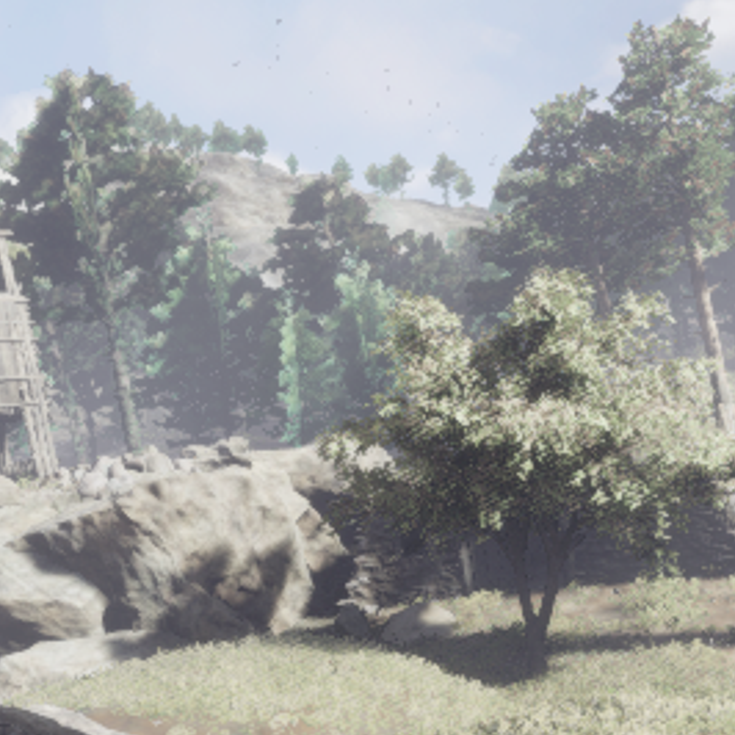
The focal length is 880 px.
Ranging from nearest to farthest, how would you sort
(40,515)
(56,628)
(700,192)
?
1. (56,628)
2. (40,515)
3. (700,192)

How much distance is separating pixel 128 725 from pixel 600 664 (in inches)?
348

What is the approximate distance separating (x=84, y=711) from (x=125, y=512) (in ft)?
22.4

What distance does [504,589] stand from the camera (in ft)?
70.6

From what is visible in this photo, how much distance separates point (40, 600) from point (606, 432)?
13.1 metres

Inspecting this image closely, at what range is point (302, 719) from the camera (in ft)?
41.2

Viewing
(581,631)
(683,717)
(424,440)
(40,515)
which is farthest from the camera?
(40,515)

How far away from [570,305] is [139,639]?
12.3 m

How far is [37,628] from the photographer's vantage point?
1966cm

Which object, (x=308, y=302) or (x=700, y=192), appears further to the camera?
(x=308, y=302)

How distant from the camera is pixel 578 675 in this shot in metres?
15.9

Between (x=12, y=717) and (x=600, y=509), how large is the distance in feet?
34.7

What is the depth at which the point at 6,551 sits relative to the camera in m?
20.4

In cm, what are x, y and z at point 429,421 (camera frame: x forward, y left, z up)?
(1528, -103, -100)

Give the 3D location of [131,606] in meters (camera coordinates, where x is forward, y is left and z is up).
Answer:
(20.10, 5.60, -5.69)

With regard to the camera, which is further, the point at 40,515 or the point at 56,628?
the point at 40,515

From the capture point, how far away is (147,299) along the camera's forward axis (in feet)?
117

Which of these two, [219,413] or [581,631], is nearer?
[581,631]

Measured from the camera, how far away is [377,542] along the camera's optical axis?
22732mm

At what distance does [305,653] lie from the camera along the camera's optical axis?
1503cm

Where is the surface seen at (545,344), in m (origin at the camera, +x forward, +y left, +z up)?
(15.85, -3.09, 0.32)

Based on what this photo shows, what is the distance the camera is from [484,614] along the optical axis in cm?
2027

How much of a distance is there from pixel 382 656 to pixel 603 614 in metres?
5.61
